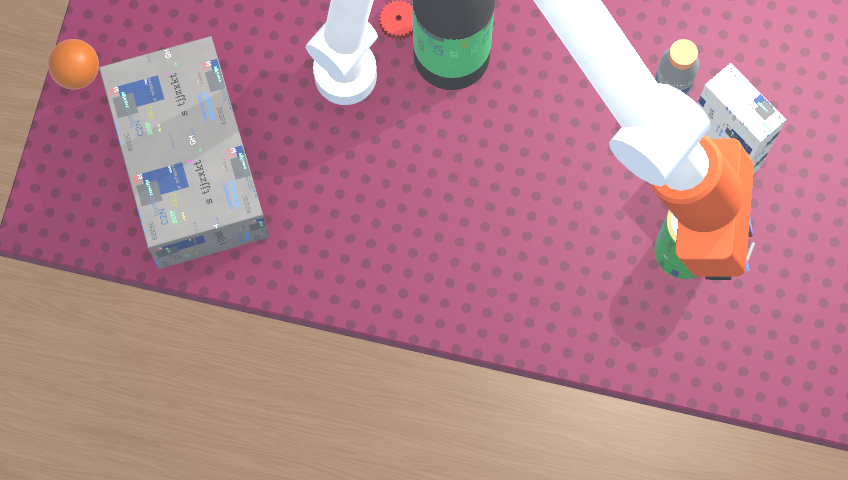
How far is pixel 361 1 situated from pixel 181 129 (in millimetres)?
306

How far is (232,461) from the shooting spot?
295.6 cm

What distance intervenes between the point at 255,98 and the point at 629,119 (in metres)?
0.794

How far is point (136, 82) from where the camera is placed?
2067 mm

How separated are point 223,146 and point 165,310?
101.5 centimetres

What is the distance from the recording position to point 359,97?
2.139 meters

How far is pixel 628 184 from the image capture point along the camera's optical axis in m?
2.130

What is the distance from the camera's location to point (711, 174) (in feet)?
4.985

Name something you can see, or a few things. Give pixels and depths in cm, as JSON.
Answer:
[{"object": "box", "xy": [183, 153], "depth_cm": 204.5}]

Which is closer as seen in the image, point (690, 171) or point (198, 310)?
point (690, 171)

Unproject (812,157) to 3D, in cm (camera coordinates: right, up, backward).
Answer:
(43.8, 9.3, -213.8)

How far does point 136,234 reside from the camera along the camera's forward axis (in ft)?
6.940

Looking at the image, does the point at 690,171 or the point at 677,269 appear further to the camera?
the point at 677,269

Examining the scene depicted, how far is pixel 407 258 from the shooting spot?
2.107 m

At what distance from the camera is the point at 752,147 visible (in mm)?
1991

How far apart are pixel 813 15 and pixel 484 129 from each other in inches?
15.91

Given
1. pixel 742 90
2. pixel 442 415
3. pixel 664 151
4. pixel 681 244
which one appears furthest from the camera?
pixel 442 415

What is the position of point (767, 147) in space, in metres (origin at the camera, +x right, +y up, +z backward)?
(0.368, 0.099, -2.035)
